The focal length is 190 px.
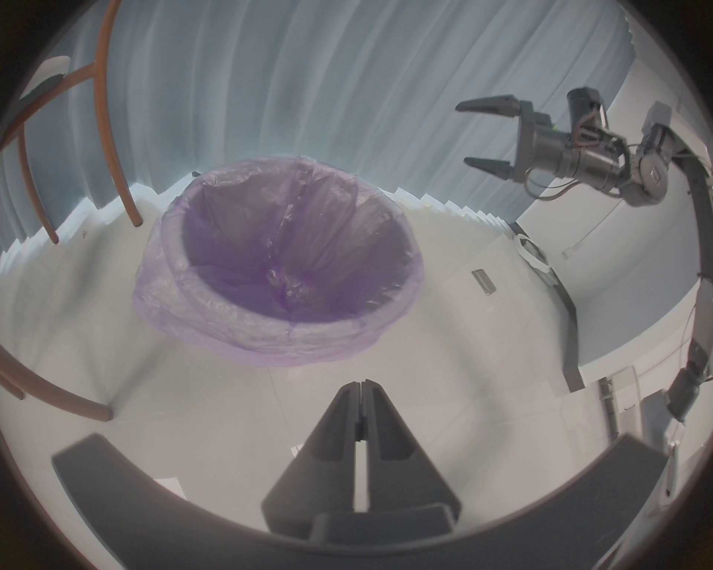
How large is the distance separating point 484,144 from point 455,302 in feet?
2.50

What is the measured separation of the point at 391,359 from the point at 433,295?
25.8 centimetres

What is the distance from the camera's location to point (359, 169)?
639 millimetres

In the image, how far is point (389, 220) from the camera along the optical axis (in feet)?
0.67

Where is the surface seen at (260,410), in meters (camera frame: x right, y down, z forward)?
(-0.145, 0.188, 0.242)

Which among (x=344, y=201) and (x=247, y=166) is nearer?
(x=247, y=166)

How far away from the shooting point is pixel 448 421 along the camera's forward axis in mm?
332

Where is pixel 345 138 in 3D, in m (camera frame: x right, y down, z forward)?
(-0.035, -0.475, 0.531)

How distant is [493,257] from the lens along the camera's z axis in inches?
36.16

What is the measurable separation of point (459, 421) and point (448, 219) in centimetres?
92.3

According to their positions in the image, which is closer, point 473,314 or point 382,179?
point 473,314

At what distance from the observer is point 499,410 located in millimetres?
388

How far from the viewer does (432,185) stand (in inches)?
32.71

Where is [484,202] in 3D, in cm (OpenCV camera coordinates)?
(85.8, -56.1, 108.3)

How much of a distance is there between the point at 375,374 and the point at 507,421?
17.16 inches

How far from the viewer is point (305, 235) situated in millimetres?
256

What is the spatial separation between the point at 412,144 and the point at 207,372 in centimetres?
87.2

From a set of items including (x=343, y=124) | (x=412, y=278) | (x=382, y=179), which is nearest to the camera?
(x=412, y=278)

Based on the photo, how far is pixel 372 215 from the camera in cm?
21.7

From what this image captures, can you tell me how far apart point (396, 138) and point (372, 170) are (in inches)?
5.77

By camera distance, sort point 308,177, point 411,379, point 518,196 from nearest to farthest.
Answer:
point 308,177 < point 411,379 < point 518,196

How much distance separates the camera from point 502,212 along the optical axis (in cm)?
130.9

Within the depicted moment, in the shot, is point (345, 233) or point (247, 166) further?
point (345, 233)
